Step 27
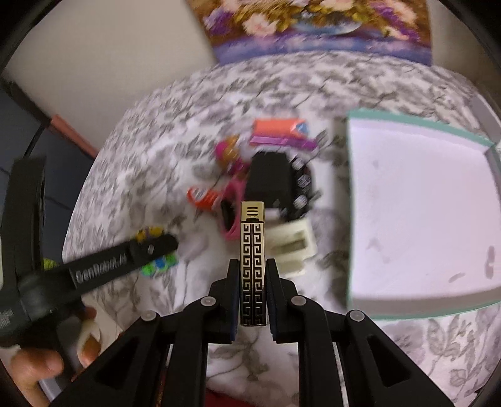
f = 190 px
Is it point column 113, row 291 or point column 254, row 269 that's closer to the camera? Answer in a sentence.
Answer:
Of point column 113, row 291 and point column 254, row 269, nearest the camera position is point column 254, row 269.
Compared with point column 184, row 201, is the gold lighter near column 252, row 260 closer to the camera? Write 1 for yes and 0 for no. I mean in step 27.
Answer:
1
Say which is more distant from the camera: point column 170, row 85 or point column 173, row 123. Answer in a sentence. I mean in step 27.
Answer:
Of point column 170, row 85 and point column 173, row 123, the one farther from the camera is point column 170, row 85.
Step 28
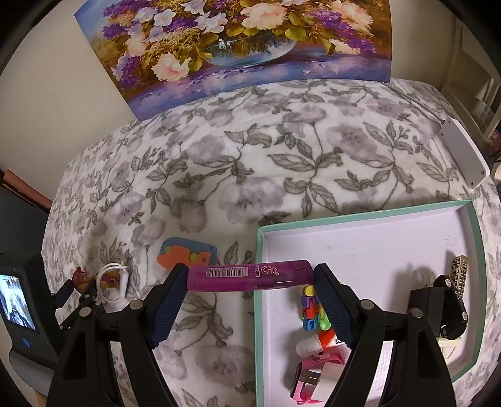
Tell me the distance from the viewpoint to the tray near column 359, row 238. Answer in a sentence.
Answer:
The estimated depth of the tray near column 359, row 238 from the camera is 17.5 centimeters.
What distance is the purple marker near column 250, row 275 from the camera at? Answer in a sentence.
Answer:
The purple marker near column 250, row 275 sits 11.0 centimeters from the camera.
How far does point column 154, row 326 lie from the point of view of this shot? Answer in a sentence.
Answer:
The photo places point column 154, row 326 at a depth of 6.0 centimeters.
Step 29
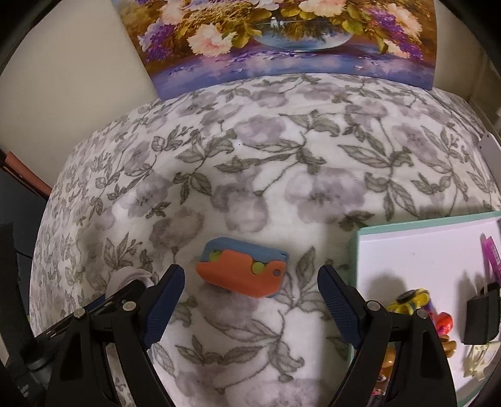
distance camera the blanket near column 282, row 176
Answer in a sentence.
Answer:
From the viewpoint of this photo, the blanket near column 282, row 176 is 18.4 centimeters away.
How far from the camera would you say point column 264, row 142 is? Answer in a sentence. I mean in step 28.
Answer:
The depth of point column 264, row 142 is 24.9 centimeters.
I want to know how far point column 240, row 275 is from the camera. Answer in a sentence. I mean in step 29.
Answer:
Point column 240, row 275 appears at a camera distance of 13.8 centimeters.
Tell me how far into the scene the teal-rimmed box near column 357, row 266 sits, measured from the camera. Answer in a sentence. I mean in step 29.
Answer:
From the lens, the teal-rimmed box near column 357, row 266 is about 11.1 centimeters away.
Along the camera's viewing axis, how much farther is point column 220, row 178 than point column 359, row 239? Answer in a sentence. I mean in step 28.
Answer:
Relative to the camera, point column 220, row 178 is deeper than point column 359, row 239 by 6.8 centimeters.
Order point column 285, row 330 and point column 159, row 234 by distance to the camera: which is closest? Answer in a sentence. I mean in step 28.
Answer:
When point column 285, row 330 and point column 159, row 234 are compared by distance to the camera, the closer is point column 285, row 330.
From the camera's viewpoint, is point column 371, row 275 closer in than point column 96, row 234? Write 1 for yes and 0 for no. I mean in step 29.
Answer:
1
